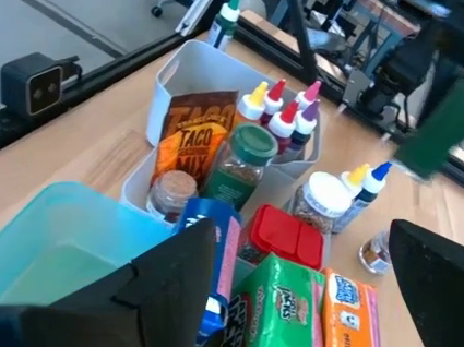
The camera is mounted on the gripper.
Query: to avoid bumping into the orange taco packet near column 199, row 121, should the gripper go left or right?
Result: right
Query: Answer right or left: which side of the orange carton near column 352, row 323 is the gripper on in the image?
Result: left
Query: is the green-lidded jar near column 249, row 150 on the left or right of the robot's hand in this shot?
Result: left
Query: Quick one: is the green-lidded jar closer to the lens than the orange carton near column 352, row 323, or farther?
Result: farther
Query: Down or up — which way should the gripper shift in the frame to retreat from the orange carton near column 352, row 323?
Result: up
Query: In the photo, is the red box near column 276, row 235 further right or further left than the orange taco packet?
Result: right
